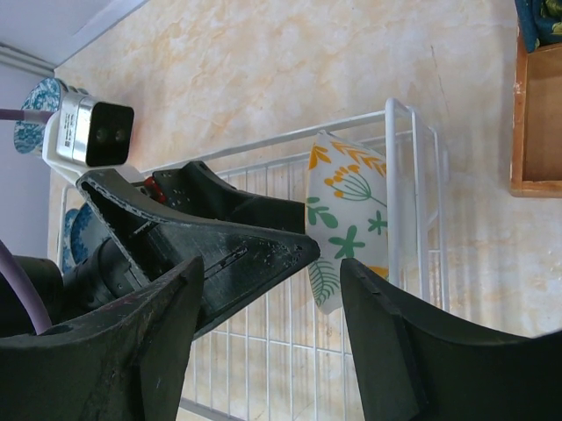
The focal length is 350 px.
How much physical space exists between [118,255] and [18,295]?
54 mm

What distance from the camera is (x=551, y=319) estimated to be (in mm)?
238

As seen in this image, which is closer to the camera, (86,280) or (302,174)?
(86,280)

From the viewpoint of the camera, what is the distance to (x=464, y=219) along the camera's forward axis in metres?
0.274

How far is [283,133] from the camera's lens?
385 millimetres

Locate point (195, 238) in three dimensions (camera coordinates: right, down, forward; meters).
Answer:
(-0.043, 0.012, 0.174)

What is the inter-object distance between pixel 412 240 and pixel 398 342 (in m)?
0.119

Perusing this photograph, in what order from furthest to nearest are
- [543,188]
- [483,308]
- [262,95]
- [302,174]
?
[262,95] > [302,174] > [483,308] > [543,188]

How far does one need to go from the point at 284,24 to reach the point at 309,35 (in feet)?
0.139

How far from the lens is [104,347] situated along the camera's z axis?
0.064m

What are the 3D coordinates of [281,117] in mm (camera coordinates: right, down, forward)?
(1, -109, 390)

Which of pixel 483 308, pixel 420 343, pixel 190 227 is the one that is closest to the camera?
pixel 420 343

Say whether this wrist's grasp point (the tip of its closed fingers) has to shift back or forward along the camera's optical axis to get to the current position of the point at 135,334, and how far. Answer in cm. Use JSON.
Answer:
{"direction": "back", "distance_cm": 7.2}

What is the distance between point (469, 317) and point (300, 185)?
0.197m

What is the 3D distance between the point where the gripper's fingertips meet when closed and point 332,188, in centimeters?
5.5

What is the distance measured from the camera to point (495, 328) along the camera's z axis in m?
0.257

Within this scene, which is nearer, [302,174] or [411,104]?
[411,104]

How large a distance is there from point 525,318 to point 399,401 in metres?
0.226

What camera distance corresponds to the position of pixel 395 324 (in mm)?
82

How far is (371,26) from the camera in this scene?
330mm

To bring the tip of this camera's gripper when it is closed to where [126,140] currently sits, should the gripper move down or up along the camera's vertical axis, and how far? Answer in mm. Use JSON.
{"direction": "up", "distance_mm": 72}

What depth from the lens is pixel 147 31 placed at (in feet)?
1.871

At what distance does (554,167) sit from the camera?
237mm

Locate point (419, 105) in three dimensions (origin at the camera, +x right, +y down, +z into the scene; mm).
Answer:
(121, -94, 299)

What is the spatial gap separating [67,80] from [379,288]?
2.912 feet

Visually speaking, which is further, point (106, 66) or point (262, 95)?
point (106, 66)

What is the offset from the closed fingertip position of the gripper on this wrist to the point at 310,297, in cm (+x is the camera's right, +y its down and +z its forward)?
(3.4, 6.7, 20.6)
